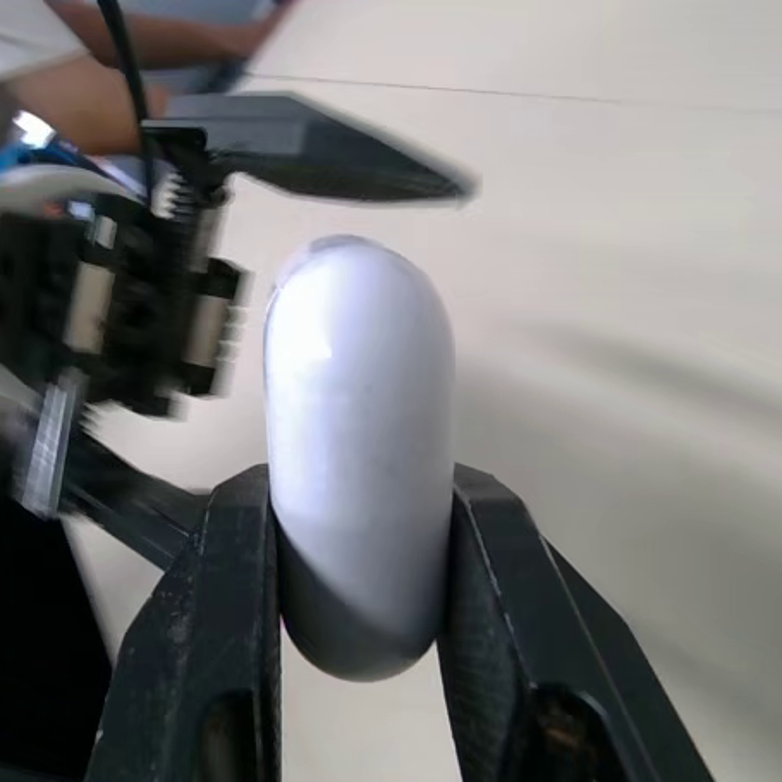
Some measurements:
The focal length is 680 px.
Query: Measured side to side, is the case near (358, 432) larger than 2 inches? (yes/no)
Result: No.
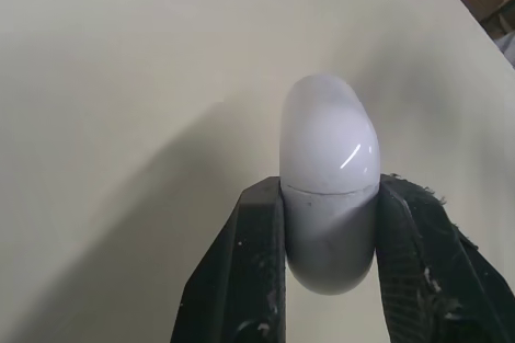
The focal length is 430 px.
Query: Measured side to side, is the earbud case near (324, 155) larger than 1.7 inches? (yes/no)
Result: No.
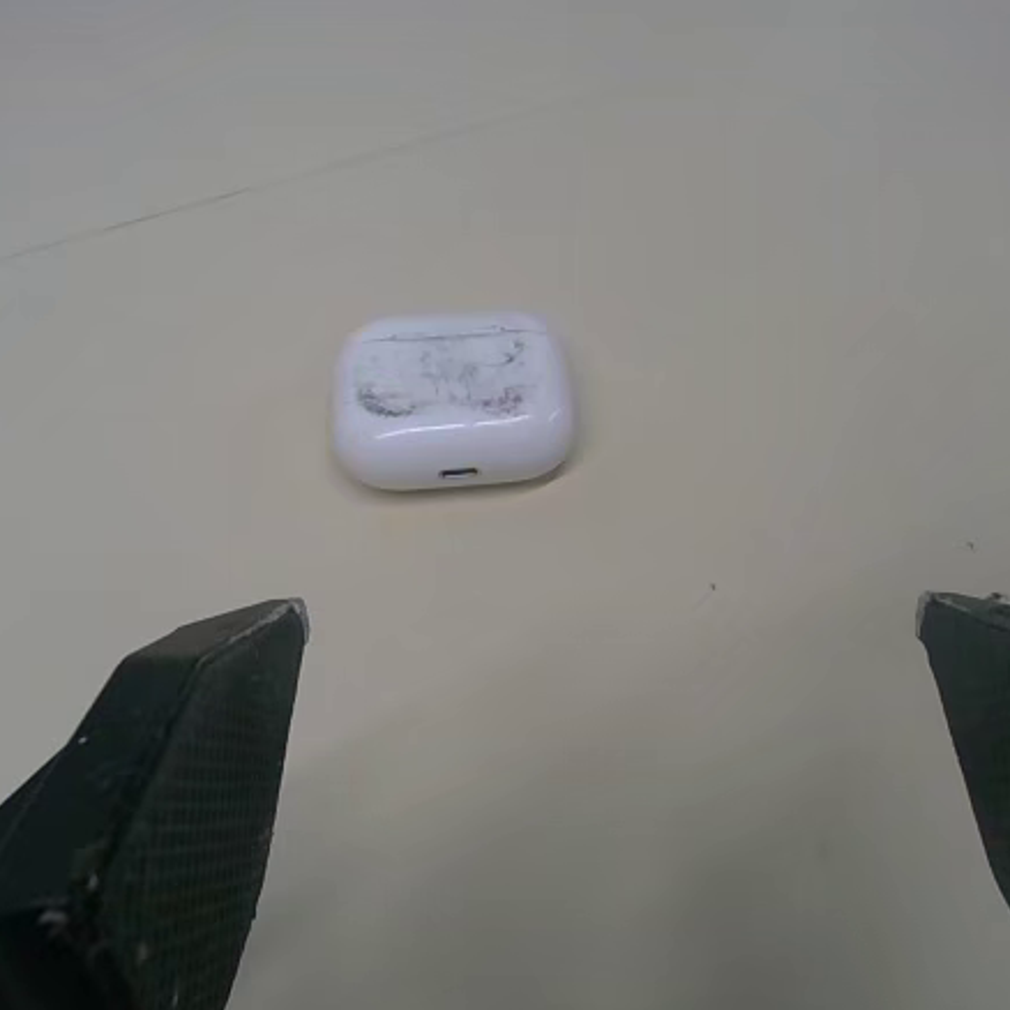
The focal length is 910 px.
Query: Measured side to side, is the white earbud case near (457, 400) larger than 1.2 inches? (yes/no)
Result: Yes.
